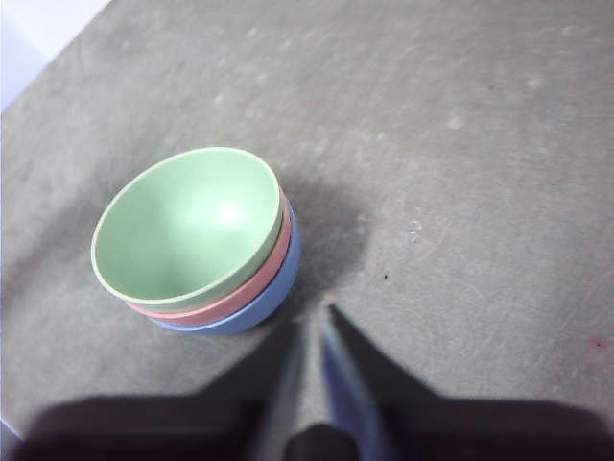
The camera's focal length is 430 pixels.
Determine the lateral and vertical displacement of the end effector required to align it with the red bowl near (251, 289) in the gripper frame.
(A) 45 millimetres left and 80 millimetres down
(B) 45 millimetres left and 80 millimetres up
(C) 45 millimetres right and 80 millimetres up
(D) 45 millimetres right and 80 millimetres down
A

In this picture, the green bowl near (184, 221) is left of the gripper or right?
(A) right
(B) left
B

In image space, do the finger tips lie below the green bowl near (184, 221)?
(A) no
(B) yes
B

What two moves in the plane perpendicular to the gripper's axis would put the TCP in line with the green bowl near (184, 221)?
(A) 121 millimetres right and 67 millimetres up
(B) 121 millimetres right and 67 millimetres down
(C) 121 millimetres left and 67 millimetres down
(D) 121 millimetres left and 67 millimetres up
C

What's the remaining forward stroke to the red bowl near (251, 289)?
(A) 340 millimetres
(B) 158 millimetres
B

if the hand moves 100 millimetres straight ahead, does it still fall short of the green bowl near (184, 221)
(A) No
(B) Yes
B

